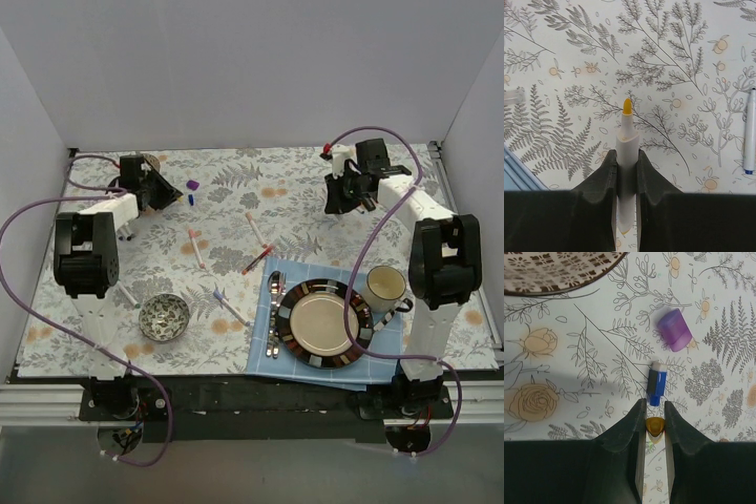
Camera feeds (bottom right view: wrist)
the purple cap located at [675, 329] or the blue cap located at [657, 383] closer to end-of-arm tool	the blue cap
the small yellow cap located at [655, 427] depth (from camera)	12.0 centimeters
